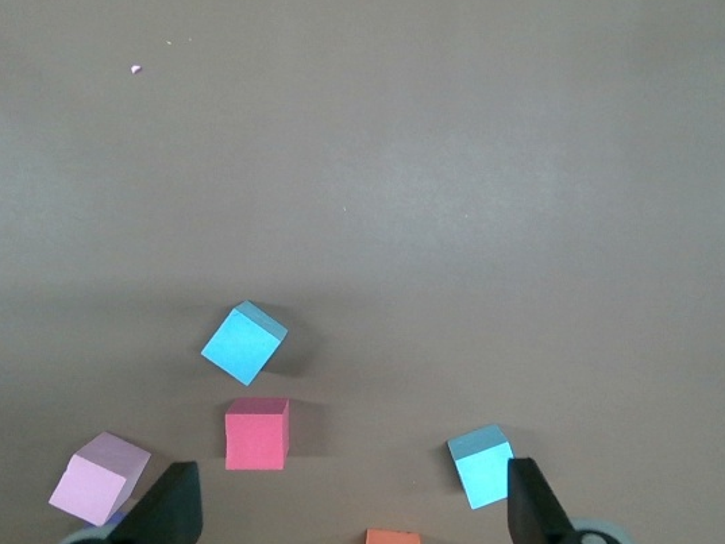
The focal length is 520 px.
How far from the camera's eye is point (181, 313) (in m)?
0.598

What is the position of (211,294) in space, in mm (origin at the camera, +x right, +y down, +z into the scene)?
(-169, 26, 596)

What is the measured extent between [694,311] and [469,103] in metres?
0.361

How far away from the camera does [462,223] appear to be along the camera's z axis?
59.0 centimetres

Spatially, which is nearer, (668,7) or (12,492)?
(668,7)

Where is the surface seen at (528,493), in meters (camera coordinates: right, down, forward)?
(0.040, 0.054, 0.124)

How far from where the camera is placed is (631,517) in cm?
61.1

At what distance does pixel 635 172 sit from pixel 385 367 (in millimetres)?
366

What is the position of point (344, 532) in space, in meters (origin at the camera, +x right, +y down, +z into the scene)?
(-0.021, 0.308, 0.614)

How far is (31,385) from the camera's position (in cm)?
60.3

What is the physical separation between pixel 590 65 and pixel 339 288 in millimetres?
380

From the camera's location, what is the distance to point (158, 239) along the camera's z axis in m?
0.592

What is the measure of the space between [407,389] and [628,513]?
12.34 inches

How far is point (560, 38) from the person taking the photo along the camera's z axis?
22.64 inches

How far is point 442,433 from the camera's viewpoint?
23.86 inches

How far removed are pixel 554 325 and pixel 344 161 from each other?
306mm

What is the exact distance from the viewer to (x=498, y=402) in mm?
603

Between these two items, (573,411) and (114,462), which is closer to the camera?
(114,462)

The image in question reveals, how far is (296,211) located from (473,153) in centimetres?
20.9

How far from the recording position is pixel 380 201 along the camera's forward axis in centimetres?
58.8
